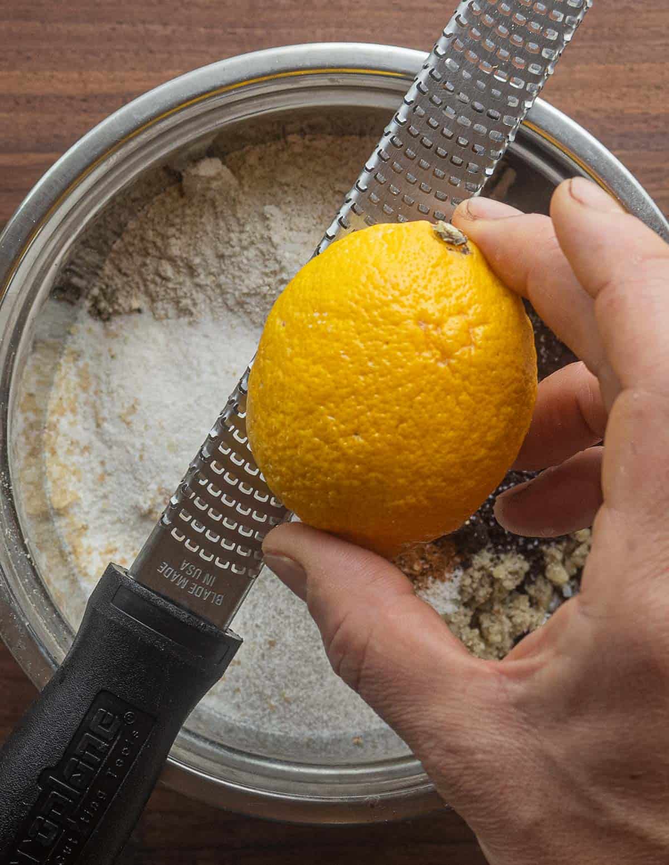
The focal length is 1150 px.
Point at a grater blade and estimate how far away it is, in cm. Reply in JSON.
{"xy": [213, 525], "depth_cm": 29.5}
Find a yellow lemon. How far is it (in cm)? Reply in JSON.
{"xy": [392, 385], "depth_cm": 22.8}
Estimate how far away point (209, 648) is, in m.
0.287
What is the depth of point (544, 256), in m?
0.247
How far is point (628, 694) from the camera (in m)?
0.220
